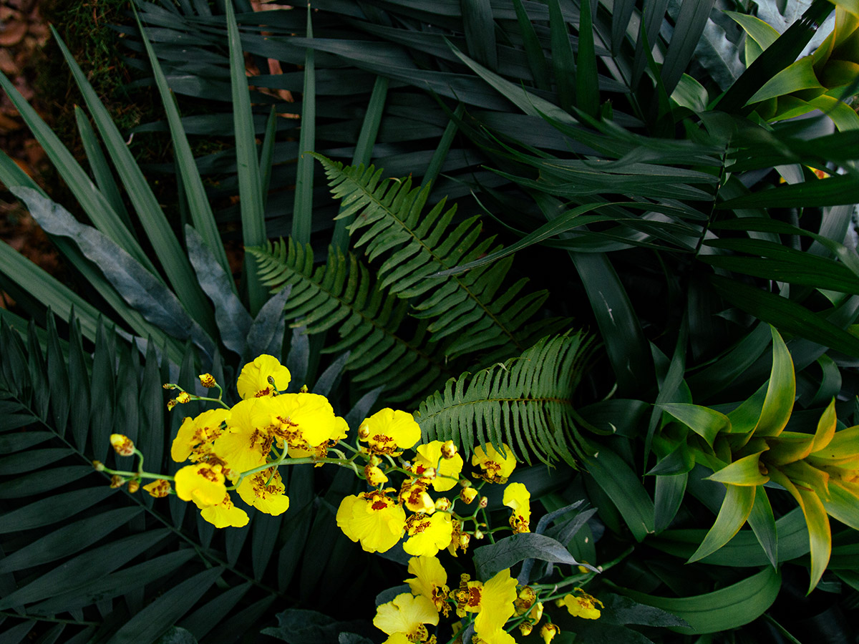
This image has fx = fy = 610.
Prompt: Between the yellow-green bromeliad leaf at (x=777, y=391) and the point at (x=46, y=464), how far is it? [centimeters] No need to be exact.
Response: 68 centimeters.

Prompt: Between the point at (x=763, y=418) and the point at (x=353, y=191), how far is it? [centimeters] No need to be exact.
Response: 46 centimeters.

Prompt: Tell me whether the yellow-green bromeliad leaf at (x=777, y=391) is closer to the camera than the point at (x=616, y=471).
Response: Yes.

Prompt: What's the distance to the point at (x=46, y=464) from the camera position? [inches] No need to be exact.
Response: 24 inches.

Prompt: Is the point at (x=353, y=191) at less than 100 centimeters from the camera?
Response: Yes.

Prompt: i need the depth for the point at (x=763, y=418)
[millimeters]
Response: 504 millimeters.

